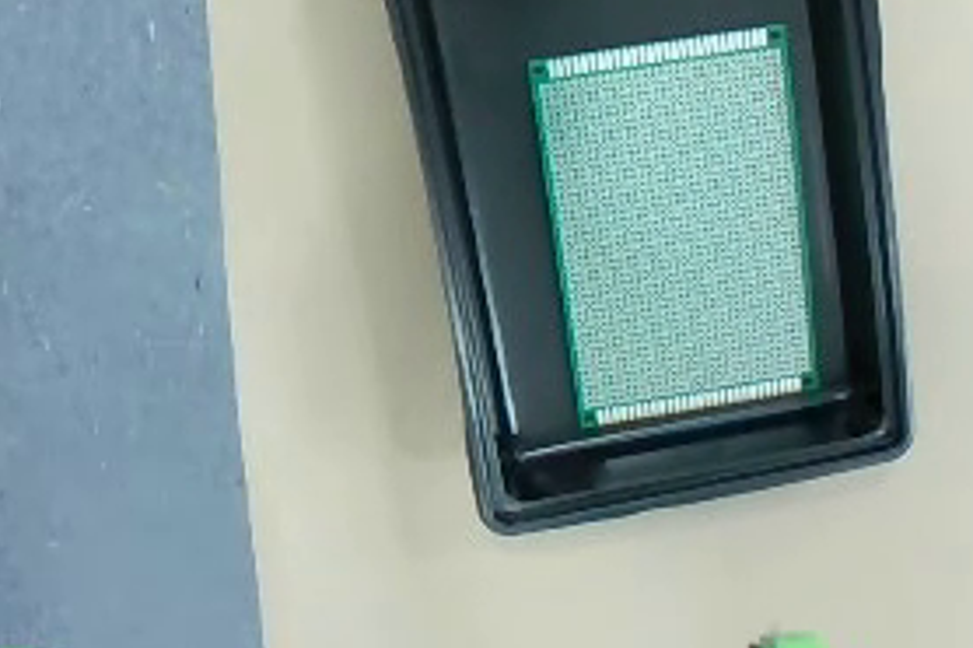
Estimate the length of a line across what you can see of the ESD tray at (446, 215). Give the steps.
True size ≈ 13.3 cm
Edge pixels: (434, 225), (882, 144)
Apparent size = √((882 − 434)² + (225 − 144)²) = 455 px
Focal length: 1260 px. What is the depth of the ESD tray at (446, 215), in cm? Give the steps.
Depth = focal length × true size / apparent size = 1260 × 13.3 / 455 = 36.8 cm
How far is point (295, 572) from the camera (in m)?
0.42
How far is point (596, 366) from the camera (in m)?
0.40
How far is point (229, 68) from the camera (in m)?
0.38
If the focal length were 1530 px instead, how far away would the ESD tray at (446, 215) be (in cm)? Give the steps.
Depth = focal length × true size / apparent size = 1530 × 13.3 / 455 = 44.7 cm
